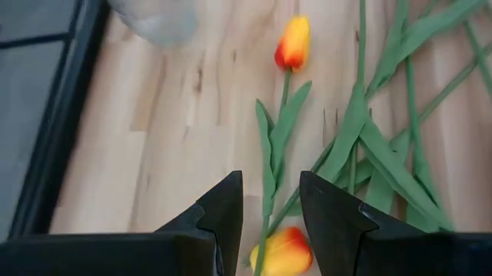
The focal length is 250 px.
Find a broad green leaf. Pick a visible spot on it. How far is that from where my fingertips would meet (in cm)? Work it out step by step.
Where the fingertips would meet: at (271, 183), depth ≈ 11.0 cm
Broad green leaf: at (269, 179), depth ≈ 20.8 cm
Forward = object depth − fingertip depth = 20.8 − 11.0 = 9.8 cm
Right of the fingertips ≈ 0.7 cm
Down from the fingertips ≈ 1.4 cm
Total distance = √(forward² + right² + down²) = √(9.8² + 0.7² + 1.4²) = 9.9 cm
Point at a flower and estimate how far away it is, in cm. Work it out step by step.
Location: (293, 48)
Edges: (286, 68), (305, 17)
Size in the image = √((305 − 286)² + (68 − 17)²) = 54 px
Actual size ≈ 5.0 cm
Distance = focal length × actual size / size in the image = 250 × 5.0 / 54 = 23.1 cm
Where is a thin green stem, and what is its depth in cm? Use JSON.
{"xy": [260, 257], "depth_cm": 17.6}
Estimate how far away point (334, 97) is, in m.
0.213
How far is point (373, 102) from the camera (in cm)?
20.3
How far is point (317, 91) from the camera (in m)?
0.218
